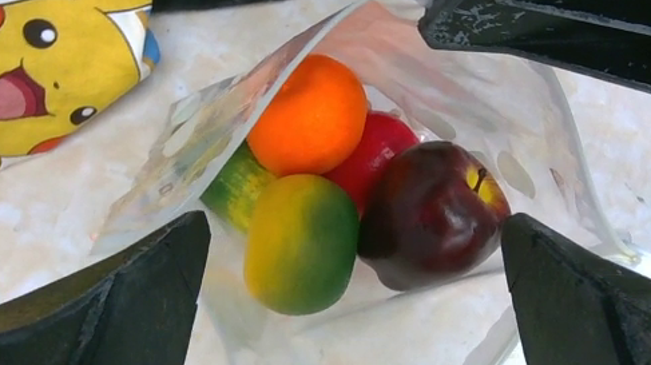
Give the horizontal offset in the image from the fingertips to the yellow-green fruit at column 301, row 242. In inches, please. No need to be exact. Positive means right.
-1
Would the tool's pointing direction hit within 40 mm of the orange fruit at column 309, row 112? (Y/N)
N.
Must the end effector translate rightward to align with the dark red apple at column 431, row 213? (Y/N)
Y.
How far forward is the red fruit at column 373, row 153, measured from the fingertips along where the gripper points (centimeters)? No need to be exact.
12
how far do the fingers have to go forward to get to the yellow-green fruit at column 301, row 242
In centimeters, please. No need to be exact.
6
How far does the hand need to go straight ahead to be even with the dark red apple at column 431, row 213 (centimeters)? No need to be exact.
6
